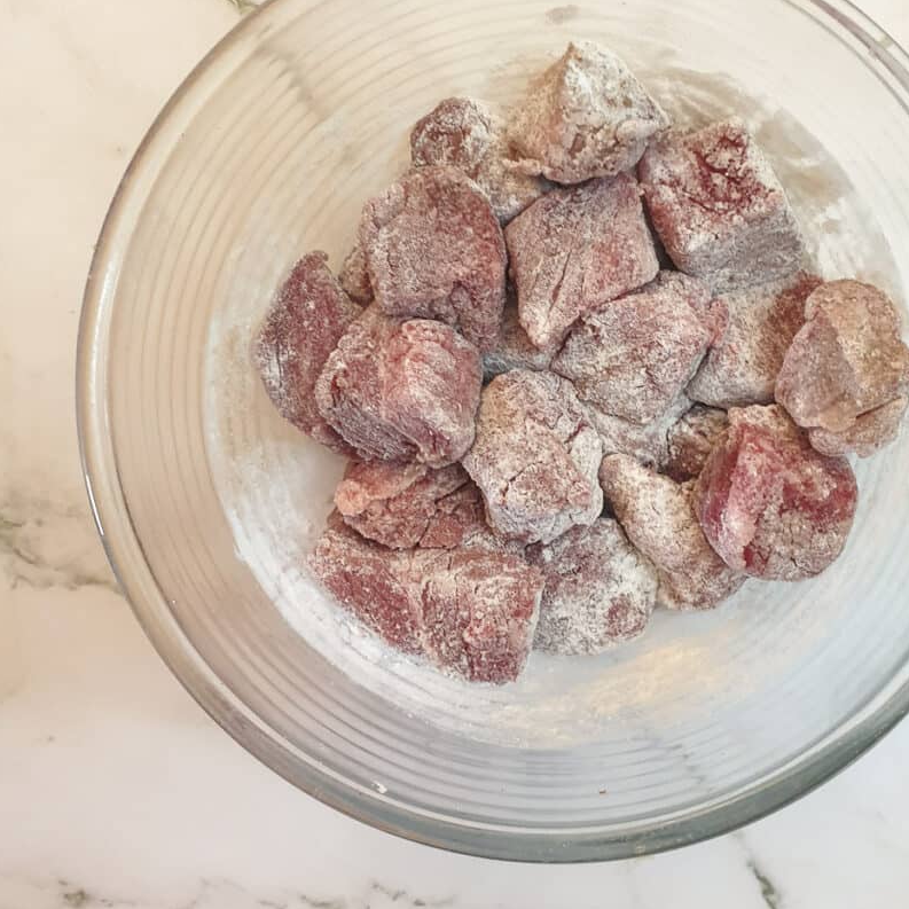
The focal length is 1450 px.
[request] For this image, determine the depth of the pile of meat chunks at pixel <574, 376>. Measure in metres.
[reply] 0.349
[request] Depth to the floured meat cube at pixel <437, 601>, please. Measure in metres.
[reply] 0.338
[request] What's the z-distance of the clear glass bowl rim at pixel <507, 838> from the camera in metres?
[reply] 0.346
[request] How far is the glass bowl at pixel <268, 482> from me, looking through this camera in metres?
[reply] 0.367
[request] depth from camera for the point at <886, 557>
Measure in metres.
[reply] 0.367
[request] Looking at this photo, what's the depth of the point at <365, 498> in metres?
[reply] 0.342
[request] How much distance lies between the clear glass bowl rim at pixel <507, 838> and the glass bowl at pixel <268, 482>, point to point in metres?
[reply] 0.105
